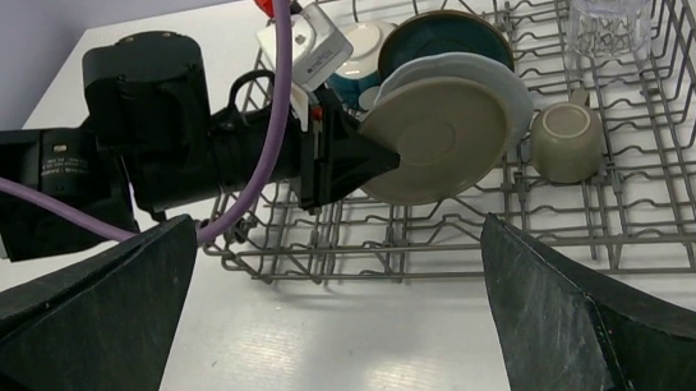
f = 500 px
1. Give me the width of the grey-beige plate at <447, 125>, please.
Around 11.2 cm across.
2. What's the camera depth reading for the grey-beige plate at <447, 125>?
It's 42.5 cm away.
